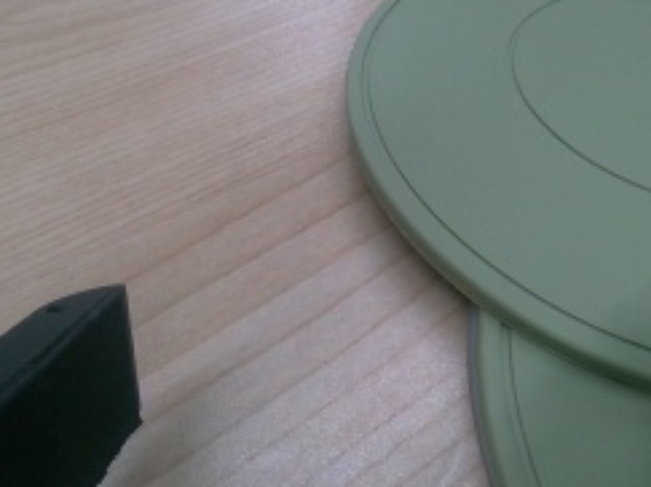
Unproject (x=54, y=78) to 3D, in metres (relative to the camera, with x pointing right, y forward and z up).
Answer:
(-0.072, 0.160, 0.044)

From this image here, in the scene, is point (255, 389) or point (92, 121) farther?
point (92, 121)

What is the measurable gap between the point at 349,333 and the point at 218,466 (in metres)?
0.035

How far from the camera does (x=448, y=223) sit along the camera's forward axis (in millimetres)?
102

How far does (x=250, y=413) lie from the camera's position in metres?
0.109

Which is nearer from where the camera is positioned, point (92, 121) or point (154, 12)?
point (92, 121)

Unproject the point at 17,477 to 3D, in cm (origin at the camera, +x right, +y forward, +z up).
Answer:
(-3.3, 6.3, -2.5)

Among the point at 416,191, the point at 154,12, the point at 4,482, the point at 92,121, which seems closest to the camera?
the point at 4,482

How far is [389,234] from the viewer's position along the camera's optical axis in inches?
5.13

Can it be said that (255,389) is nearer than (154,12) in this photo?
Yes

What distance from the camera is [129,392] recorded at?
86 mm

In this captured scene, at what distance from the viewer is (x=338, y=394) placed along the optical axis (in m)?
0.110

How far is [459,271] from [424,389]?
0.088ft

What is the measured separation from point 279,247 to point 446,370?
1.76 inches

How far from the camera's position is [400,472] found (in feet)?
0.334

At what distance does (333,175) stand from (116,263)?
0.174ft

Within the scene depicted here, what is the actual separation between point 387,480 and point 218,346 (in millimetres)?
42

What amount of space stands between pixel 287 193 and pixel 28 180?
6.2cm

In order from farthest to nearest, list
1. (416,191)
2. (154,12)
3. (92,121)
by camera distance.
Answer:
(154,12), (92,121), (416,191)

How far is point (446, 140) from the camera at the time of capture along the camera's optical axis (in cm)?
11.3

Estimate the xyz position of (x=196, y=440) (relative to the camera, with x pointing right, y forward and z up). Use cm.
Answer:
(-2.4, 10.6, -3.6)

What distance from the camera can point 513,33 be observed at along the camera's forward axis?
13.5 cm

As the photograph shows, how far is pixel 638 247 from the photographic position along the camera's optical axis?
0.316 feet
